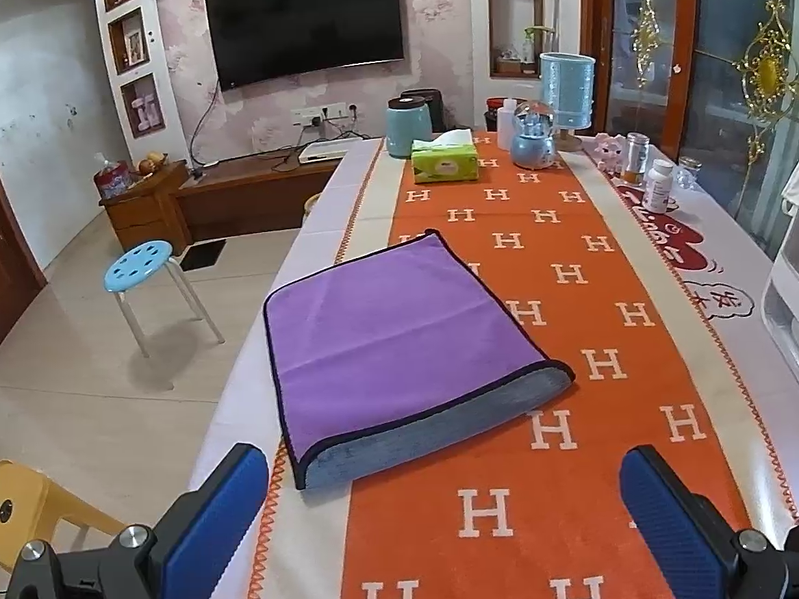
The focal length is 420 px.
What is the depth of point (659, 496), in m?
0.086
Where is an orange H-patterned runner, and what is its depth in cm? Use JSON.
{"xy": [537, 481], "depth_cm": 35.9}
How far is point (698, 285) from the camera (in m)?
0.564
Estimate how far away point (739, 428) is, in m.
0.372
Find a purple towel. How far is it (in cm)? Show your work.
Pixel: (397, 337)
Endpoints: (276, 398), (510, 312)
Span in the image = √((510 - 276)² + (398 - 312)²) = 249 px
True span ≈ 29.7 cm
Distance = focal length × true span / span in the image = 420 × 29.7 / 249 = 50.1 cm
